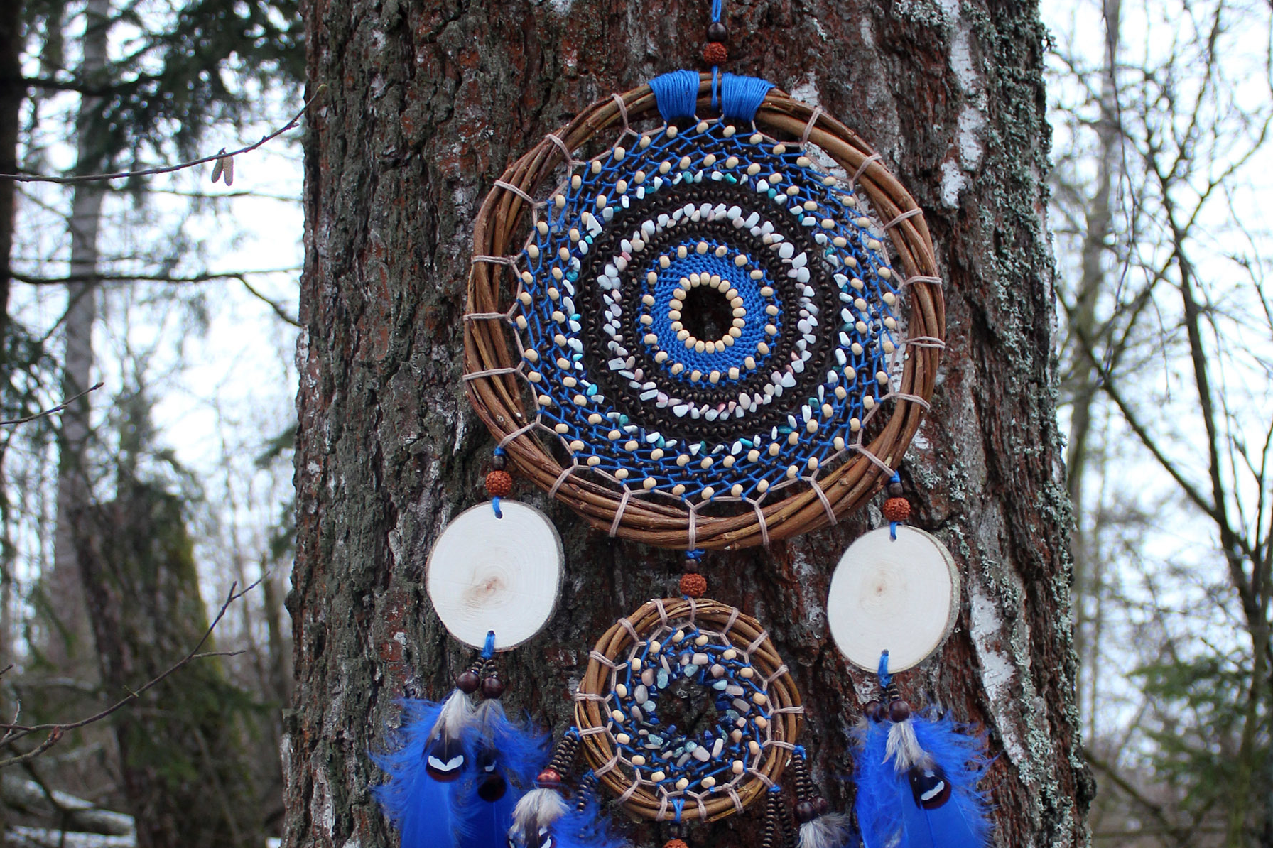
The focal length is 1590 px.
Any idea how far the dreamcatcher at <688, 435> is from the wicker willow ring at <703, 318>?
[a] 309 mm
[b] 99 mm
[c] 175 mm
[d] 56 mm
[d] 56 mm

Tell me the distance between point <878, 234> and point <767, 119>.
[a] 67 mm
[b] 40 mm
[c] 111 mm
[a] 67 mm

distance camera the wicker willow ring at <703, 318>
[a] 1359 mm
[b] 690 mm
[b] 690 mm

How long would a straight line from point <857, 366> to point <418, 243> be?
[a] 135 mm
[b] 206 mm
[b] 206 mm

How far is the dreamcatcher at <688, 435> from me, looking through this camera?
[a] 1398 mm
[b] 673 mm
[b] 673 mm

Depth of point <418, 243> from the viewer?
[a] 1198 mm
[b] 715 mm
[b] 715 mm

